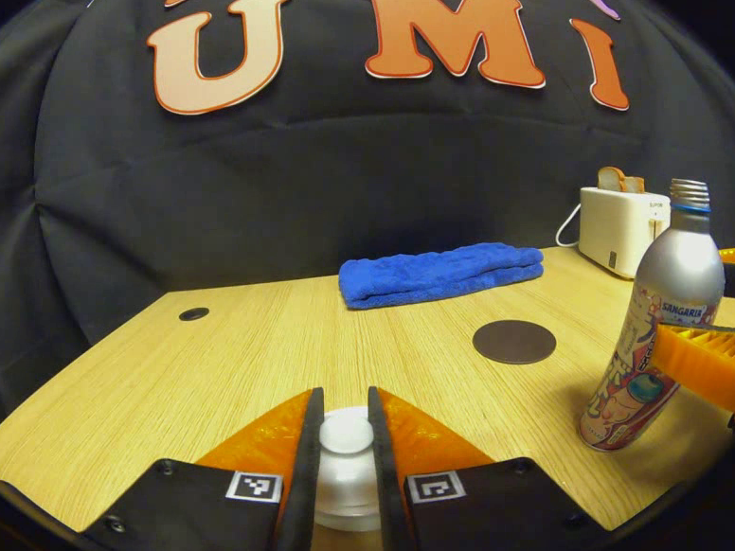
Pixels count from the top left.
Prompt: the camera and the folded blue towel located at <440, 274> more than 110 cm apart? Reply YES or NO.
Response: NO

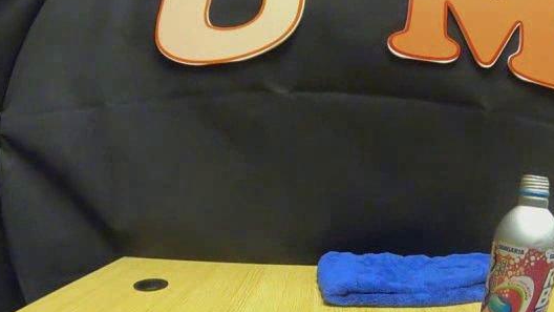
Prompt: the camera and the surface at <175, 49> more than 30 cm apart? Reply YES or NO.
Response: YES

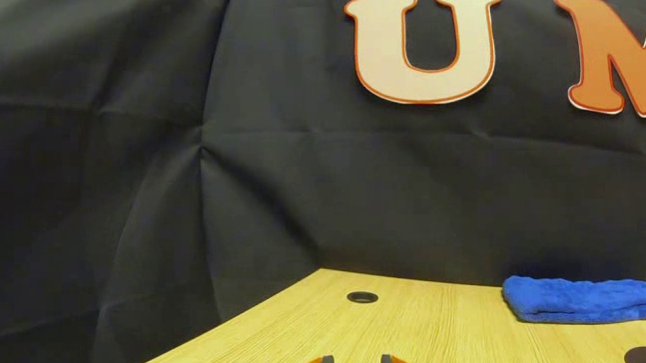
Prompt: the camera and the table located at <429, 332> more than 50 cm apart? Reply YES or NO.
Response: NO

